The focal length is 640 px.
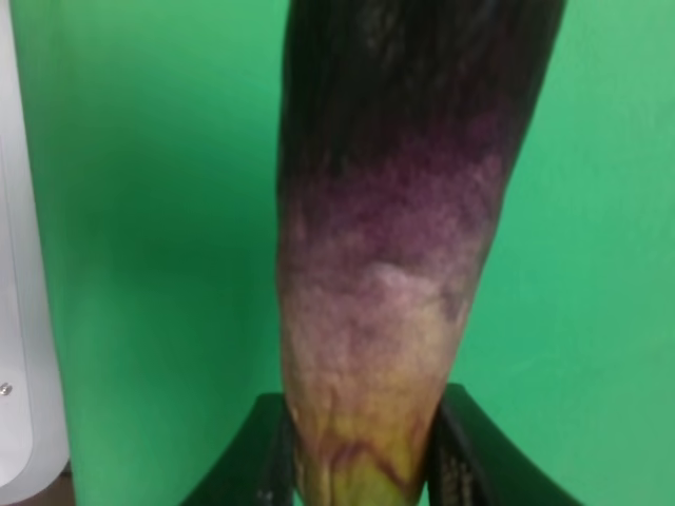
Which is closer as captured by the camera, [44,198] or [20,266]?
[44,198]

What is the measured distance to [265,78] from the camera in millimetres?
314

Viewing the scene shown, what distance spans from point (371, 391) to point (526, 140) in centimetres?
26.2

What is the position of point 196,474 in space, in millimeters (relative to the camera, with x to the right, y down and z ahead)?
(-72, 112, 327)

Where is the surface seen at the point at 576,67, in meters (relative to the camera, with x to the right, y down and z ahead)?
(0.121, -0.095, 0.331)

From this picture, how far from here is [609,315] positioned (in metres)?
0.345

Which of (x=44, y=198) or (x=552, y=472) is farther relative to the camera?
(x=552, y=472)

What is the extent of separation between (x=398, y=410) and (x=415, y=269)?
0.024m

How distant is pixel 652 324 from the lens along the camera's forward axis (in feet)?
1.142

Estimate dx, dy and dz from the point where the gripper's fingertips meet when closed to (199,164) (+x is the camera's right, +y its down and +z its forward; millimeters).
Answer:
(-71, -73, 194)

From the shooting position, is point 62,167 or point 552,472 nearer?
point 62,167

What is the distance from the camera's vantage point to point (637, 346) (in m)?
0.348

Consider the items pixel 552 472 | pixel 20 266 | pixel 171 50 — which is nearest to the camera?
pixel 171 50

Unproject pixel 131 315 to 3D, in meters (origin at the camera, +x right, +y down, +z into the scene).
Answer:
(-0.102, 0.030, 0.316)

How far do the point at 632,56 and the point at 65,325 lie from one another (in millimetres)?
316

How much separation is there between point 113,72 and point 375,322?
10.10 inches

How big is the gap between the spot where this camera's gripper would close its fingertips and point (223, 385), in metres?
0.216

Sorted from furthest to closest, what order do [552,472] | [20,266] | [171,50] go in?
[20,266] > [552,472] > [171,50]

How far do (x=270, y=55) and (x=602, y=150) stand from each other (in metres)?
0.177

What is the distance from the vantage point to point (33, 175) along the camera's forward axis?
0.312 m

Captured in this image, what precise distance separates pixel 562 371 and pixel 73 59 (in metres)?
0.290

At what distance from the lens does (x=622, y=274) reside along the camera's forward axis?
1.128ft

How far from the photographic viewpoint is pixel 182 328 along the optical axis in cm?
31.9

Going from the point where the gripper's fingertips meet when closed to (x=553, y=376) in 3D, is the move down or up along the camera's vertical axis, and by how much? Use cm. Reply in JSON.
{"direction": "down", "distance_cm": 3.5}

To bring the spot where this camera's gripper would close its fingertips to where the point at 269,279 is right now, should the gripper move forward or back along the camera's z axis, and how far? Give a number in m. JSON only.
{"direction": "forward", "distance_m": 0.202}

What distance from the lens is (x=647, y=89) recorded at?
33.6cm

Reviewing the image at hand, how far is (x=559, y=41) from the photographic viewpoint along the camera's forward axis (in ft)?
1.077
